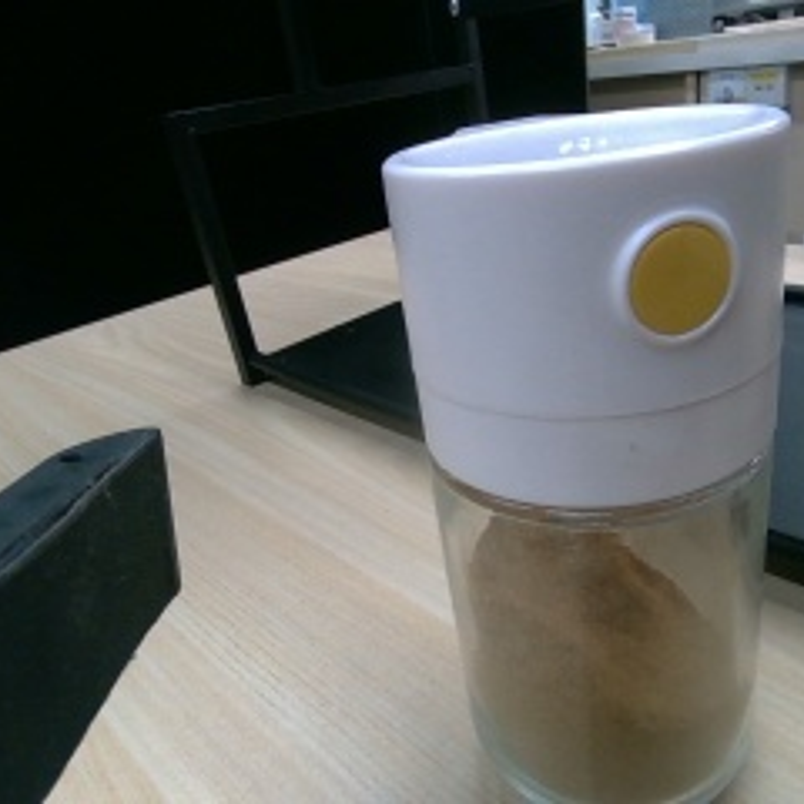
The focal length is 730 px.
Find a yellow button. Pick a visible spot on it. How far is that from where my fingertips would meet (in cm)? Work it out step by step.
Where the fingertips would meet: at (512, 444), depth ≈ 11.2 cm
Yellow button: at (678, 279), depth ≈ 9.9 cm
Forward = object depth - fingertip depth = 9.9 - 11.2 = -1.3 cm
Right of the fingertips ≈ 2.2 cm
Down from the fingertips ≈ -2.3 cm
Straight-line distance = √(forward² + right² + down²) = √((-1.3)² + 2.2² + (-2.3)²) = 3.4 cm
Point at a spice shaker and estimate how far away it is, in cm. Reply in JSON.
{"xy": [591, 229], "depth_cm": 9.6}
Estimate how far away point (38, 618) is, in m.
0.066
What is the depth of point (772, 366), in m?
0.116
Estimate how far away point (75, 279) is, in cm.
123.1
